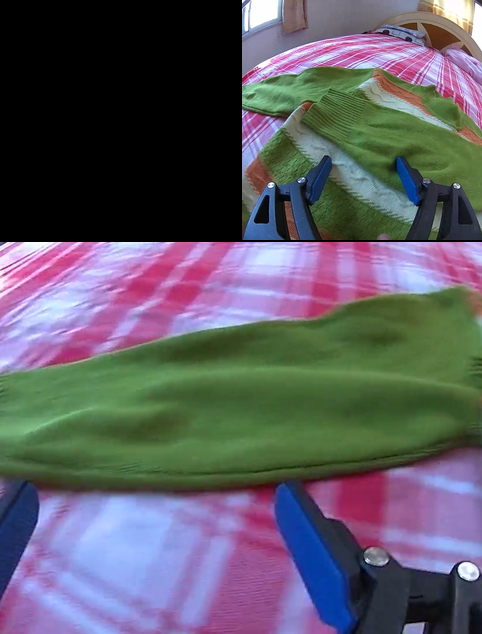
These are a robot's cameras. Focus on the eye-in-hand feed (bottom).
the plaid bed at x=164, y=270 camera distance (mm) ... 323
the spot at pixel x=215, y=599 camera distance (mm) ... 139
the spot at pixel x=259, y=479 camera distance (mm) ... 174
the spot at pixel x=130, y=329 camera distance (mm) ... 255
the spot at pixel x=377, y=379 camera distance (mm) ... 213
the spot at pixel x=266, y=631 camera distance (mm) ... 131
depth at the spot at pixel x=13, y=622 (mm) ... 119
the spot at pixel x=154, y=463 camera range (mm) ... 173
